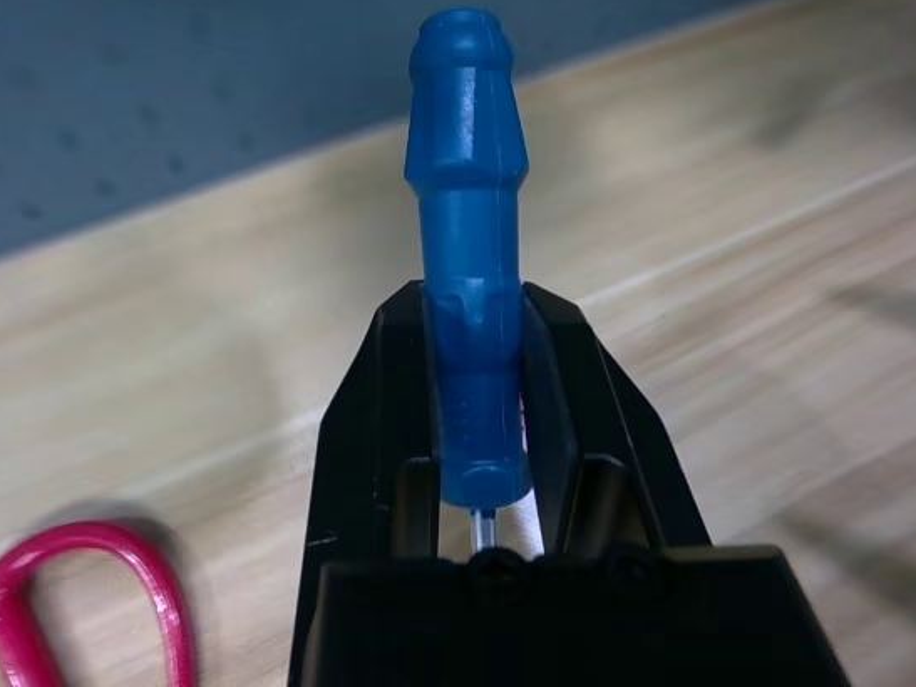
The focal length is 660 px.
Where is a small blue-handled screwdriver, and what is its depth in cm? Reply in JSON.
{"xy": [466, 268], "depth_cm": 11.9}
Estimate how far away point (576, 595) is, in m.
0.06
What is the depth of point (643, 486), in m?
0.08
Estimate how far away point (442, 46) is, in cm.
11.9
